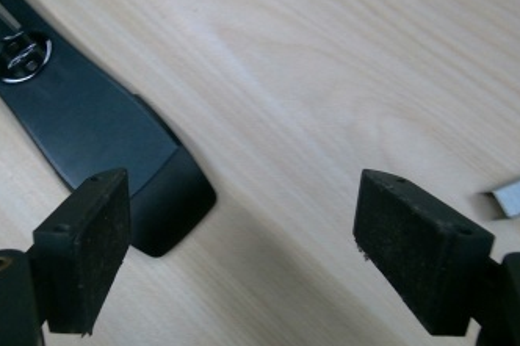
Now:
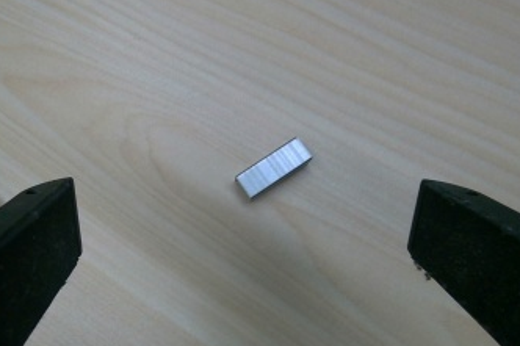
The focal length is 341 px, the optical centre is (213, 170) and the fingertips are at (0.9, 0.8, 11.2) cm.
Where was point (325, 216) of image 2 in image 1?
out of view
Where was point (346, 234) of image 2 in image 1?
out of view
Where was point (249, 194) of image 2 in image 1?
[508, 213]
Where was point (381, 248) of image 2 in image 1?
out of view
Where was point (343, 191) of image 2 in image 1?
out of view
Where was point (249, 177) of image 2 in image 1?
[510, 195]
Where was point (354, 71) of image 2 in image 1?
out of view
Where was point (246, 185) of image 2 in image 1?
[505, 202]
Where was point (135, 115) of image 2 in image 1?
[365, 98]
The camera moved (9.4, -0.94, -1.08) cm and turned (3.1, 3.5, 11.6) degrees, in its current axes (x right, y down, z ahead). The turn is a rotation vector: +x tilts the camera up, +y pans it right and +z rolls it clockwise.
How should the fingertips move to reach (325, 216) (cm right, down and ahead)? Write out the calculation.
Match in image 1: out of view, so can't triangulate
Depth ≈ 15.5 cm
Right of the camera = (x − centre x) × depth / focal length = (325 − 213) × 15.5 / 341 = 5.1 cm
Down from the camera = (y − centre y) × depth / focal length = (216 − 170) × 15.5 / 341 = 2.1 cm
Offset = (right, down, depth) − fingertips = (5.1, 2.1, 15.5) − (0.9, 0.8, 11.2) = (4.2, 1.3, 4.3) cm
Between the fingers? no
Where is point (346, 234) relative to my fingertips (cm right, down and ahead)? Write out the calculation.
Match in image 1: out of view, so can't triangulate
Depth ≈ 15.3 cm
Right of the camera = (x − centre x) × depth / focal length = (346 − 213) × 15.3 / 341 = 6.0 cm
Down from the camera = (y − centre y) × depth / focal length = (234 − 170) × 15.3 / 341 = 2.9 cm
Offset = (right, down, depth) − fingertips = (6.0, 2.9, 15.3) − (0.9, 0.8, 11.2) = (5.1, 2.1, 4.1) cm
Between the fingers? no
